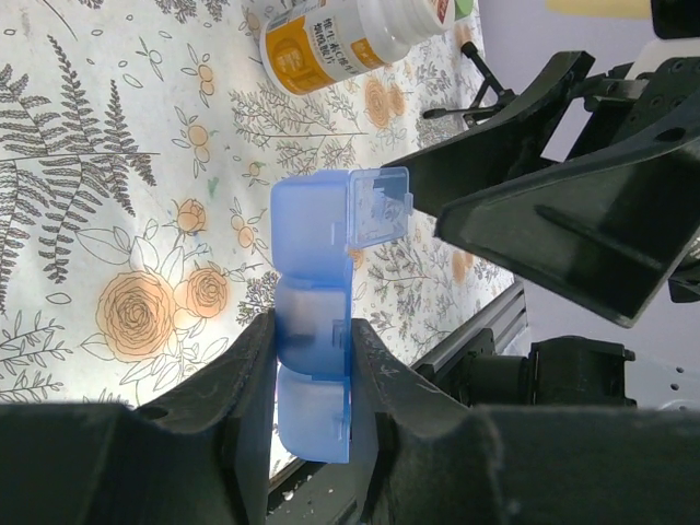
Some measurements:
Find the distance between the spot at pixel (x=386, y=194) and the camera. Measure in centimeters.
Close to 13.6 cm.
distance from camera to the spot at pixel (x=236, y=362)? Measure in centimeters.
The camera is 10.0 cm from the spot at pixel (x=236, y=362).
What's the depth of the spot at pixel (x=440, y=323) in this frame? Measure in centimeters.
It's 49.2 cm away.
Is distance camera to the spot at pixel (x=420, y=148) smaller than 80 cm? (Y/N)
Y
